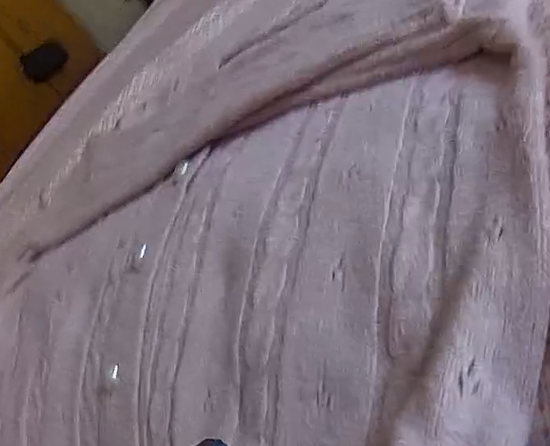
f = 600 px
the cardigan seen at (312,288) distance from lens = 10 in
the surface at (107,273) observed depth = 15 in
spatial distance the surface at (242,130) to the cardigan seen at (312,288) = 7 in
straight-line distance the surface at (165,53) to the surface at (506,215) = 25 in
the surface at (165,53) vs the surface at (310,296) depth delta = 20 in
